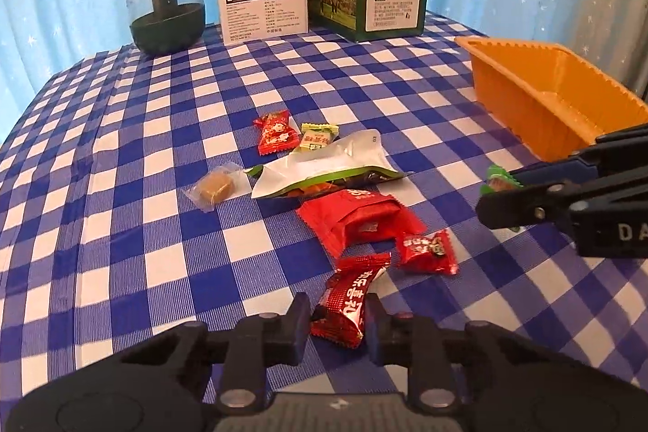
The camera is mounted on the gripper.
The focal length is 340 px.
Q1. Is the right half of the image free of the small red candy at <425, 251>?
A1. no

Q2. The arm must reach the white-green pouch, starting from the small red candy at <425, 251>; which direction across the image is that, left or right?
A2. left

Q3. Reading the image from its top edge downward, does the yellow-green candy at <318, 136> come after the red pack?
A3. no

